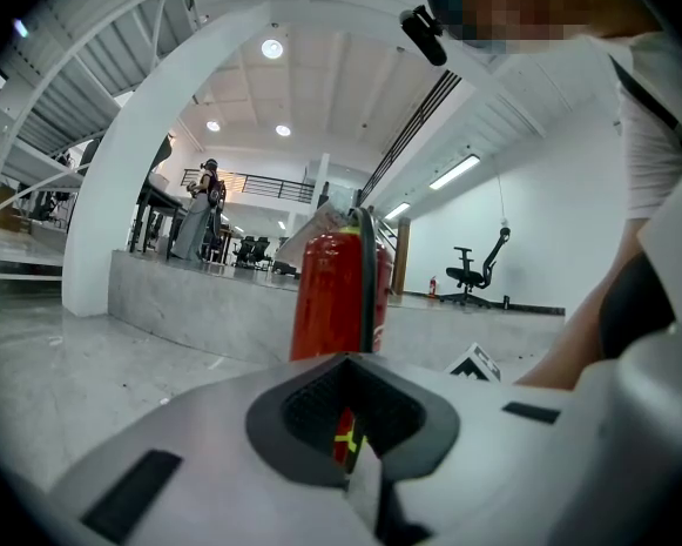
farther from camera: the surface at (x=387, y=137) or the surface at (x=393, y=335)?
The surface at (x=387, y=137).
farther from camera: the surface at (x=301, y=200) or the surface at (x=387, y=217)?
The surface at (x=301, y=200).
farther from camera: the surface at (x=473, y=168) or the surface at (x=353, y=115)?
The surface at (x=353, y=115).
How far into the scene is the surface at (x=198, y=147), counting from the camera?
4.99 m.
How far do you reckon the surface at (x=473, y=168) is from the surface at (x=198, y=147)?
9.02 m.
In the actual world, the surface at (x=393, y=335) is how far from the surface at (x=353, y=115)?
6.91 m.
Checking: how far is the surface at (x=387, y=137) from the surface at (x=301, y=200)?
4.05 m.
